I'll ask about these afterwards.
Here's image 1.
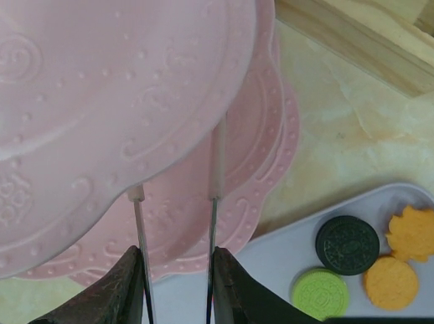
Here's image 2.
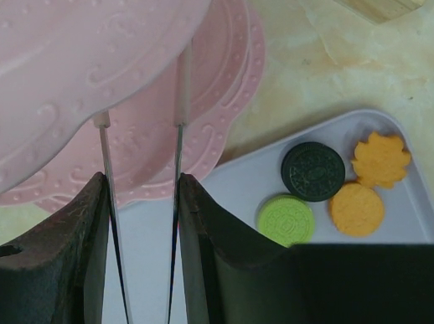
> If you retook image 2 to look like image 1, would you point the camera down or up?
up
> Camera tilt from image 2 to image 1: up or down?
up
